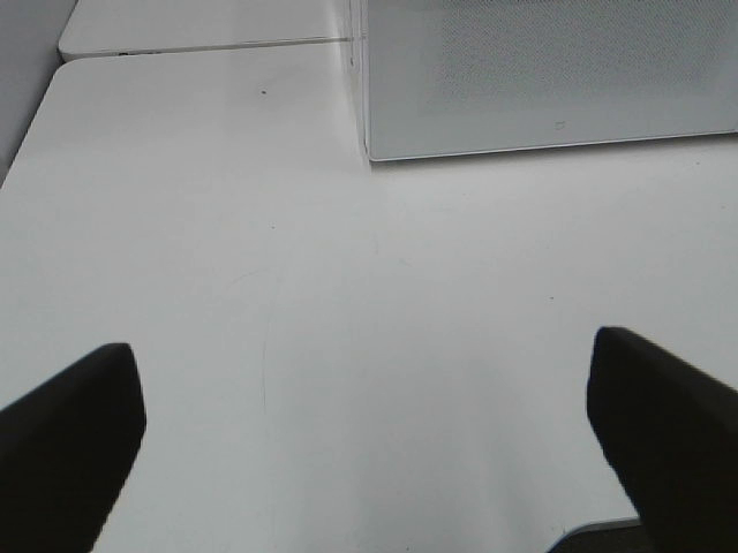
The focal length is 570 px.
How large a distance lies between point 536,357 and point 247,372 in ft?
0.67

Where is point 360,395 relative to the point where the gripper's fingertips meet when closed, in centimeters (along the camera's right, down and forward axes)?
(-0.4, 6.7, 26.8)

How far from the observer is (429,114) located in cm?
48.9

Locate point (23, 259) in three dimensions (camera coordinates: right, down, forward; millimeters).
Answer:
(-286, 7, 479)

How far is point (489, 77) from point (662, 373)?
410mm

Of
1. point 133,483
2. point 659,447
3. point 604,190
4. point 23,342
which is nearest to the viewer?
point 659,447

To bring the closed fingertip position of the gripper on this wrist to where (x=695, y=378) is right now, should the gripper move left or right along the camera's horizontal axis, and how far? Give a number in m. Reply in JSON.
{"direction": "right", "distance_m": 0.055}

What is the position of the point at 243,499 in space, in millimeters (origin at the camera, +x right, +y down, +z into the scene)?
(-74, 150, 346)

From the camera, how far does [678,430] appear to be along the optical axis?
9.2 centimetres

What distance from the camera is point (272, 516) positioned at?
339mm

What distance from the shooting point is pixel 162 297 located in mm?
448

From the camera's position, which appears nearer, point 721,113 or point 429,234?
point 429,234

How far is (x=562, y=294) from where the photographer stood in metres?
0.44

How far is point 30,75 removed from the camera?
631 mm

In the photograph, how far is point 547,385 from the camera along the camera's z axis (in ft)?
1.28

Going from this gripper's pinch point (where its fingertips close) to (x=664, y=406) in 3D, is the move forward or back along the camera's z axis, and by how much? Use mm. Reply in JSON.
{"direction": "back", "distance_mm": 25}

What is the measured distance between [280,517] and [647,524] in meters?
0.28

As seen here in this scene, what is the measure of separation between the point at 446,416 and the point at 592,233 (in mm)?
211

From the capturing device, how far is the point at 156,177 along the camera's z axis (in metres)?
0.54

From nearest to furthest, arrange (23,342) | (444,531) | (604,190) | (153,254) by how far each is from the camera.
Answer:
(444,531) < (23,342) < (153,254) < (604,190)

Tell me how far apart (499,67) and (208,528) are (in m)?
0.39

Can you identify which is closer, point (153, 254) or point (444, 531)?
point (444, 531)

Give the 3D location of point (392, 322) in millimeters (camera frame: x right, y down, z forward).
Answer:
(19, 53, 428)

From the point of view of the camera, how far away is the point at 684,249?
18.32 inches

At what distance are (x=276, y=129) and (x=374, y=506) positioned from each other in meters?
0.38

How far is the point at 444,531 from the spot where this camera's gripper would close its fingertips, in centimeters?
25.2

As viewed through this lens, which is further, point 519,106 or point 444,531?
point 519,106
